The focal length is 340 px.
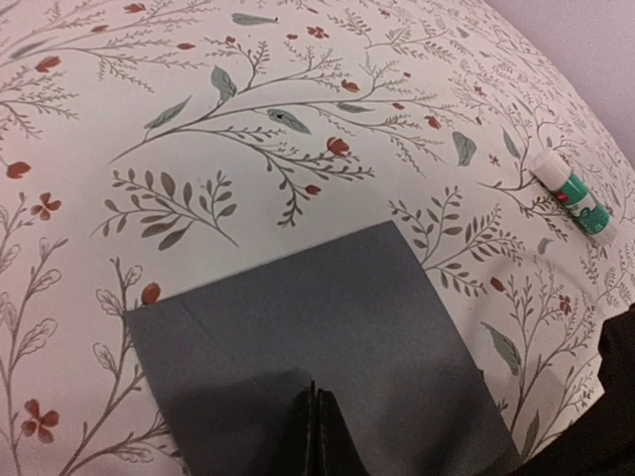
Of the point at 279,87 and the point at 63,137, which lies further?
the point at 279,87

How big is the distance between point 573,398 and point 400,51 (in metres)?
0.260

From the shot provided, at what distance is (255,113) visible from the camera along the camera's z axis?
150mm

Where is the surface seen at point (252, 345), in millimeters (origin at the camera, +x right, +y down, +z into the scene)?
(-20, 35, 101)

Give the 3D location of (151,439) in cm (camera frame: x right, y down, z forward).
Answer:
(-4.8, 6.1, 7.9)

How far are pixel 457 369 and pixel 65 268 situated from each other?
14.9 centimetres

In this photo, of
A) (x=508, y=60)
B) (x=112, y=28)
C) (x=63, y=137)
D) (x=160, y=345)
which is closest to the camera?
(x=160, y=345)

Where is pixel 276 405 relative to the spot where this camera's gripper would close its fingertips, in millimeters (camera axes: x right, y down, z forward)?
(-12, 1, 1)

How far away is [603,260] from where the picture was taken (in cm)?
19.9

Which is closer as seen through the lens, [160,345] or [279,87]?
[160,345]

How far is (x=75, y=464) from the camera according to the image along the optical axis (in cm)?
6.6

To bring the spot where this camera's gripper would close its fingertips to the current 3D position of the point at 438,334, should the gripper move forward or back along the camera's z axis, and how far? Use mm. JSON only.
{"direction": "forward", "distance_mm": 29}

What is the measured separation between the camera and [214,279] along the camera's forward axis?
10.9 centimetres

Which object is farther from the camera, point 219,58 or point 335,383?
point 219,58

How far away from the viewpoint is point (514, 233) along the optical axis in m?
0.170

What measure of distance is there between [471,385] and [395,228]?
0.242 ft

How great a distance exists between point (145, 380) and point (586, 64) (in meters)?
0.713

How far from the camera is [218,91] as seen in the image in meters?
0.150

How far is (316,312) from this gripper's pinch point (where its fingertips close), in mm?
31

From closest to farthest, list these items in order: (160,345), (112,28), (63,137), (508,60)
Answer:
(160,345) → (63,137) → (112,28) → (508,60)

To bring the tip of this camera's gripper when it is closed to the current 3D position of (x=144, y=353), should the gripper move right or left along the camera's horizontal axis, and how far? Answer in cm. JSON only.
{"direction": "left", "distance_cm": 5.2}

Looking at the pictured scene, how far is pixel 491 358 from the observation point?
0.127 metres

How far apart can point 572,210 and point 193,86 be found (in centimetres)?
25.9

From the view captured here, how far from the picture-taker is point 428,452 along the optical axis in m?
0.099

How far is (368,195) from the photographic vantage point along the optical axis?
0.481 ft

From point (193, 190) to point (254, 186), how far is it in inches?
0.94

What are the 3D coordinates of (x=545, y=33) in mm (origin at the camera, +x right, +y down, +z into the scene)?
(432, -375, 455)
